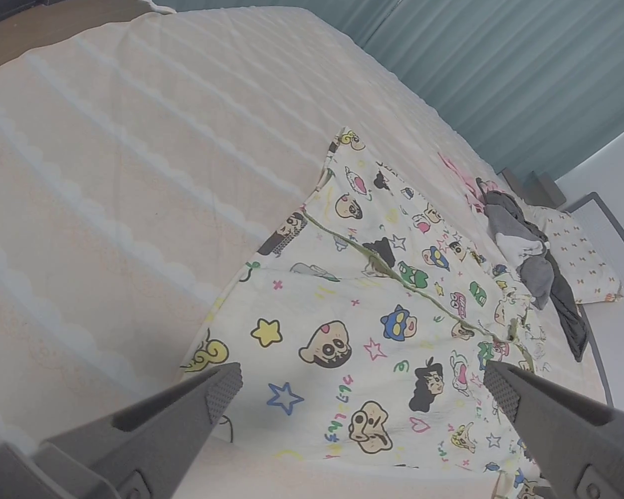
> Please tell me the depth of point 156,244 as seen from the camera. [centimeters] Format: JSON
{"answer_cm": 18.7}
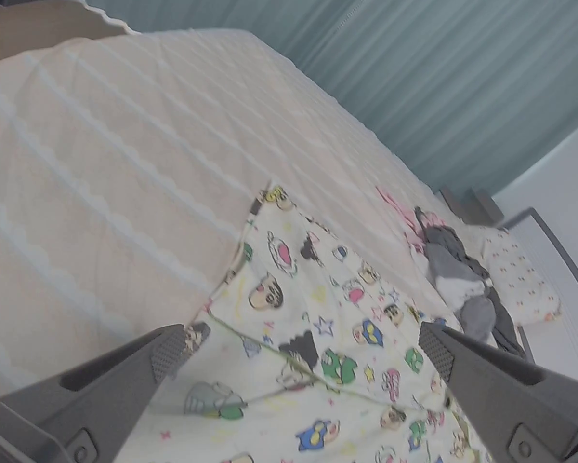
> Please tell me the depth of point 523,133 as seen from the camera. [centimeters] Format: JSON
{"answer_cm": 120.3}
